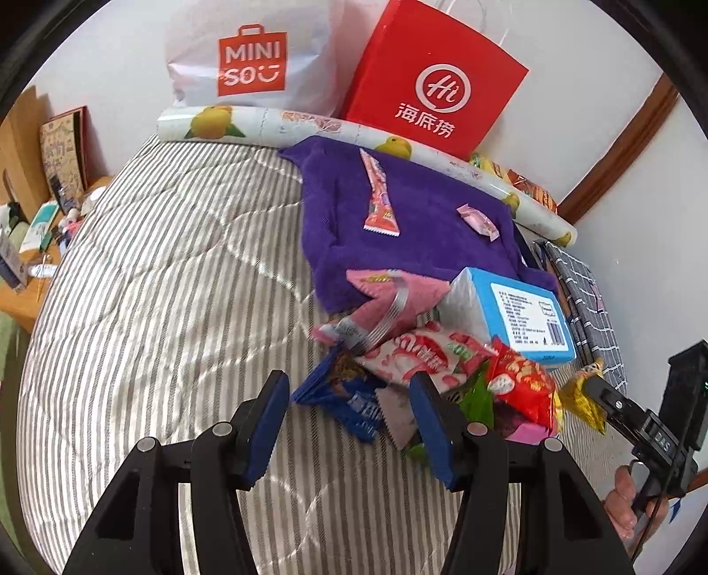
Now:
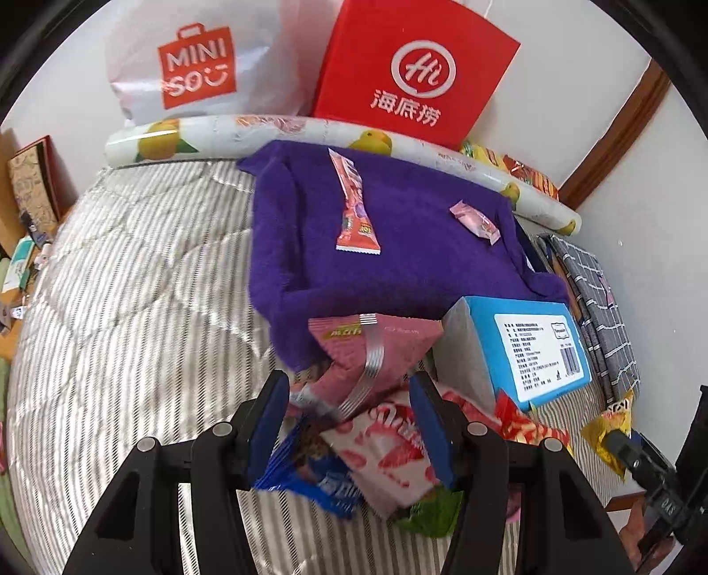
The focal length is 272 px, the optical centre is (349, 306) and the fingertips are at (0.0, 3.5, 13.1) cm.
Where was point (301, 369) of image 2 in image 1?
[335, 310]
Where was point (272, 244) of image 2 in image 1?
[321, 210]
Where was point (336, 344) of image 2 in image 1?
[370, 287]
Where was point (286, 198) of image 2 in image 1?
[328, 181]
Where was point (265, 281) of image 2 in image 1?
[316, 236]
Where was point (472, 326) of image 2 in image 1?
[473, 288]
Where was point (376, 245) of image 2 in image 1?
[396, 229]
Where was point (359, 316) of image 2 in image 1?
[387, 271]
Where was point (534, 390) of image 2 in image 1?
[524, 345]
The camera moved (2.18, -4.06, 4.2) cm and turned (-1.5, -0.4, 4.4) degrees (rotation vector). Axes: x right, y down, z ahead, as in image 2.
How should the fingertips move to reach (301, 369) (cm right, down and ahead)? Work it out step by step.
Same point in image 1: (335, 310)
Lens distortion: small
Corrected for the turn = (335, 310) rotated by (1.5, 0.4, -4.4) degrees = (337, 304)
Parallax in y = 304 − 369 = -65 px
Pixels from centre = 304 − 306 = -2 px
Depth = (focal length × move down − pixels from centre × move ahead) / parallax = (272 × (-4.06) − (-2) × 4.2) / (-65) = (-1104.32 − (-8.4)) / (-65) = -1095.92 / (-65) = 16.9 cm
Right of the camera = (x − centre x) × depth / focal length = (301 − 349) × 16.9 / 272 = -3.0 cm
Down from the camera = (y − centre y) × depth / focal length = (369 − 306) × 16.9 / 272 = 3.9 cm
From the fingertips = (right, down, depth) − fingertips = (-3.0, 3.9, 16.9) − (0.0, 3.5, 13.1) = (-3.0, 0.4, 3.8) cm
Is that point where the fingertips would close? no
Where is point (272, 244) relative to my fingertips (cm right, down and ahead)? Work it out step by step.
Same point in image 1: (321, 210)
Lens distortion: small
Corrected for the turn = (321, 210) rotated by (1.5, 0.4, -4.4) degrees = (315, 204)
Parallax in x = 315 − 272 = 43 px
Pixels from centre = 315 − 349 = -34 px
Depth = (focal length × move right − pixels from centre × move ahead) / parallax = (272 × 2.18 − (-34) × 4.2) / 43 = (592.96 − (-142.8)) / 43 = 735.76 / 43 = 17.1 cm
Right of the camera ≈ -5.0 cm
Down from the camera ≈ -4.1 cm
From the fingertips = (right, down, depth) − fingertips = (-5.0, -4.1, 17.1) − (0.0, 3.5, 13.1) = (-5.0, -7.6, 4.0) cm
Is that point where the fingertips would close? no
